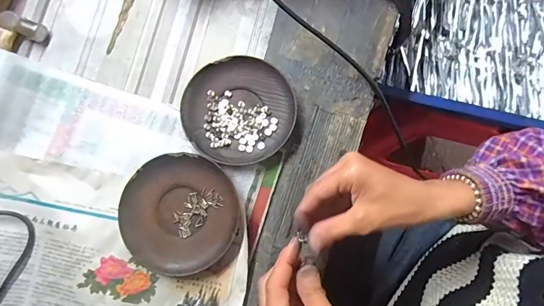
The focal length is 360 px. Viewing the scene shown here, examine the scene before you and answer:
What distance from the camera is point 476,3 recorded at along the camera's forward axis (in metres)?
0.544

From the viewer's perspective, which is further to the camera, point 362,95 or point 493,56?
point 493,56

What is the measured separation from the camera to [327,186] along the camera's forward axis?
0.311 m

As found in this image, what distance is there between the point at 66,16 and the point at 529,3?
63.6cm

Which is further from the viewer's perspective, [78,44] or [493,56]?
[493,56]

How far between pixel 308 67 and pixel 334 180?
5.88 inches

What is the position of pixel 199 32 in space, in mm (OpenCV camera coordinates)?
(-82, -135, 407)

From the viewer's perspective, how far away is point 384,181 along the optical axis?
0.305m

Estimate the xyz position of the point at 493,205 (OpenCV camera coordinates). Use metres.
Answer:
(0.187, 0.045, 0.304)

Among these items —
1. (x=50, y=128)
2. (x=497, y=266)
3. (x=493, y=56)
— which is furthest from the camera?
(x=493, y=56)

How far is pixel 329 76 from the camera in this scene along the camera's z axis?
0.396 meters

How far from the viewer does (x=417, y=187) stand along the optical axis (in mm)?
311

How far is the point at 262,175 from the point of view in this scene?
15.06 inches

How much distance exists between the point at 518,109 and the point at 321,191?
38.3cm

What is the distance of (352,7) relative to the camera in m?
0.412

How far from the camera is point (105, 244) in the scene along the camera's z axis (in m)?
0.364

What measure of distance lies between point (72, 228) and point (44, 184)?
0.054m

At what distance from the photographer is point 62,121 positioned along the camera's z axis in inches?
15.27

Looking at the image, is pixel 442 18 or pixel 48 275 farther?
pixel 442 18

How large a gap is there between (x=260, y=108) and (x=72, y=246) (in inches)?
9.25

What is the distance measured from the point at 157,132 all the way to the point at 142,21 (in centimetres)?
13.0

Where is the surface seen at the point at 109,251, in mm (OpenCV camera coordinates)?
(-163, 100, 363)

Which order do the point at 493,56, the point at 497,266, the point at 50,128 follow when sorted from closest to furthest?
the point at 497,266 < the point at 50,128 < the point at 493,56
